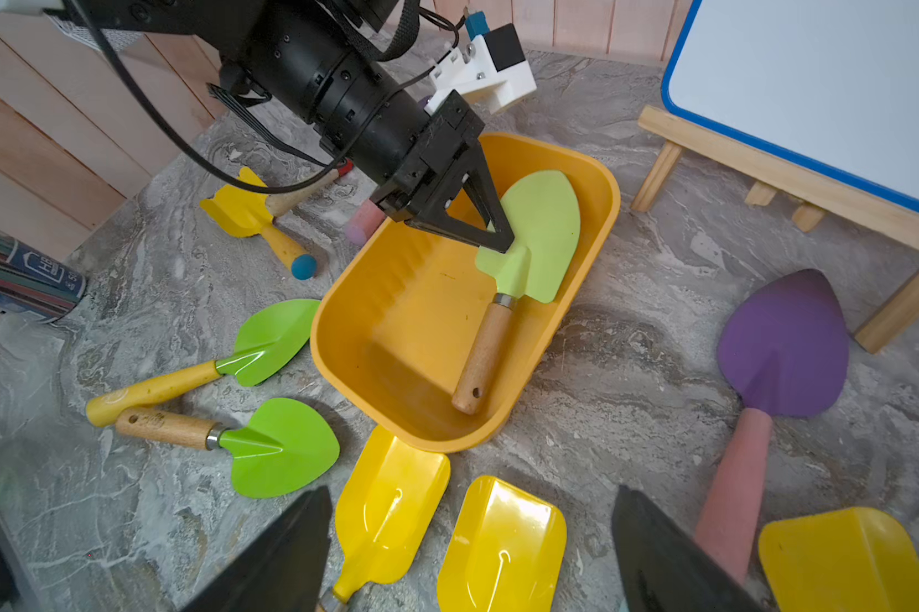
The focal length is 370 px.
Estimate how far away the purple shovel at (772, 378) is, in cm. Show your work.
Actual span ~ 19.5 cm
Endpoints: (695, 529), (824, 277)
Span in pixels = sqrt((824 - 695)**2 + (529 - 277)**2) = 283 px
Distance from the camera = focal length * actual span / span in pixels = 370 * 19.5 / 283 = 25.5 cm
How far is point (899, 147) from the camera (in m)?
0.21
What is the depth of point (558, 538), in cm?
22.1
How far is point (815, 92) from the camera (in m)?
0.22
